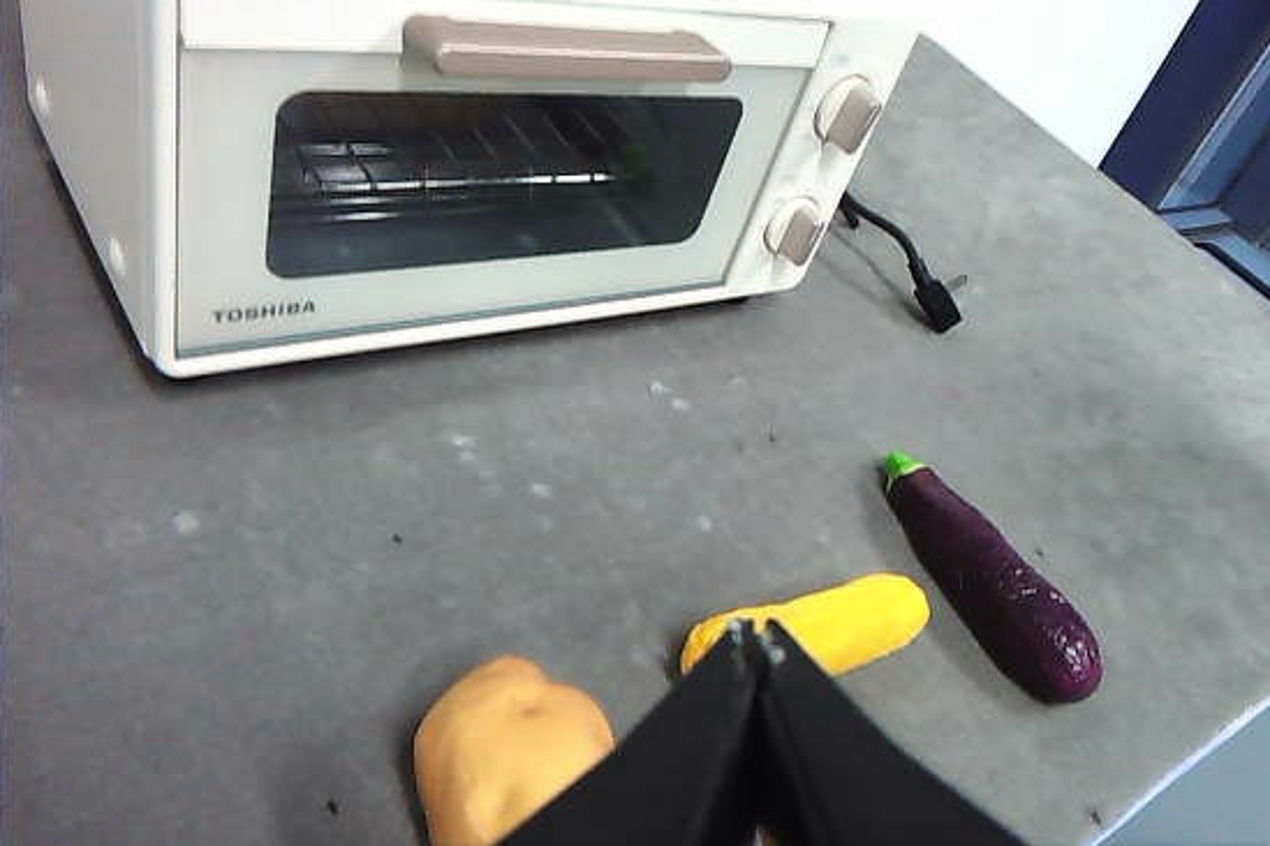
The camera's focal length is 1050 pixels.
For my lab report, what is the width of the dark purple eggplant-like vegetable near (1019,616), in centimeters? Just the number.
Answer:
4.1
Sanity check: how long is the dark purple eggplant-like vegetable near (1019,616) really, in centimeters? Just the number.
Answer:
16.2
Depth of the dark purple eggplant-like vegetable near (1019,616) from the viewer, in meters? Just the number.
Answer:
0.512
